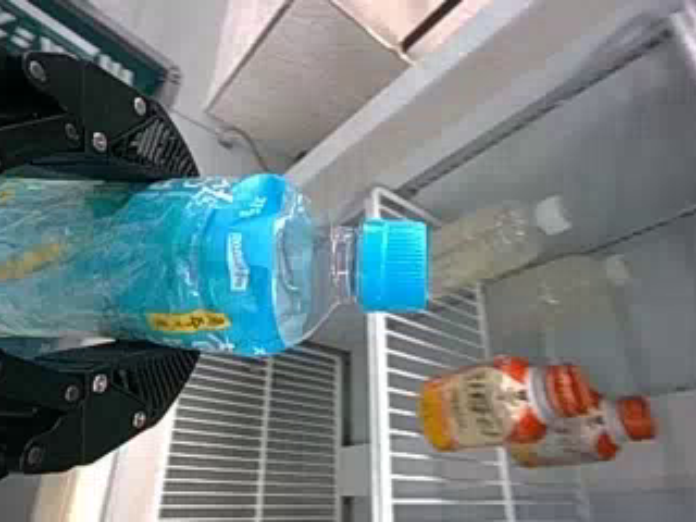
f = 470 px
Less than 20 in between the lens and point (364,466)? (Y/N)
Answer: N
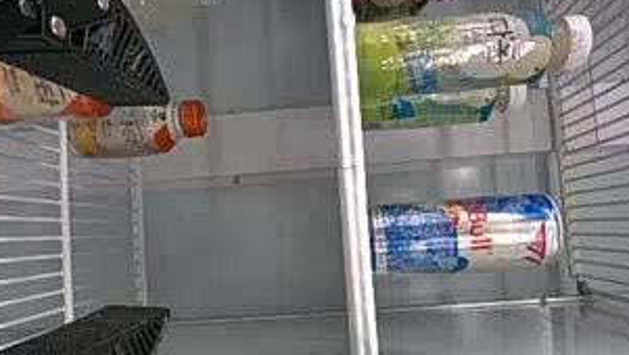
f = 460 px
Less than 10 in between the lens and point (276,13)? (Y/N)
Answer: N
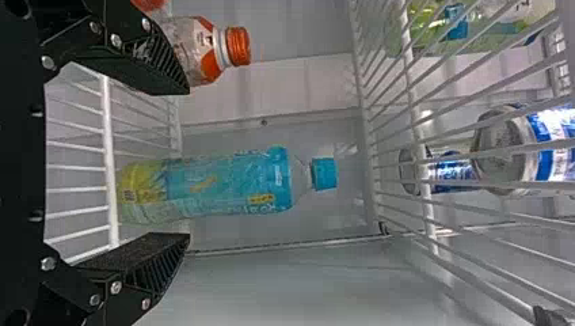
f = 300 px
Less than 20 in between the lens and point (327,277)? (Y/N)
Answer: Y
